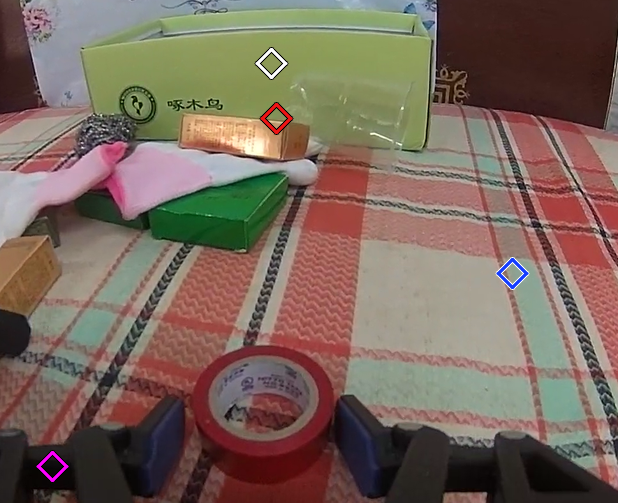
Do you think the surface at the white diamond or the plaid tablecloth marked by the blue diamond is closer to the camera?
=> plaid tablecloth marked by the blue diamond
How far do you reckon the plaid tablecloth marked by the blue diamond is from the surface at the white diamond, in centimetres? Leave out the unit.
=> 21.7
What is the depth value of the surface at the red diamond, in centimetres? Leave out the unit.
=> 35.2
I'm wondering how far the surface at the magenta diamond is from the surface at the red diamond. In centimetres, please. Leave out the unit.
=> 31.3
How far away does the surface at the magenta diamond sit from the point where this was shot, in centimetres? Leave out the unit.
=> 7.5
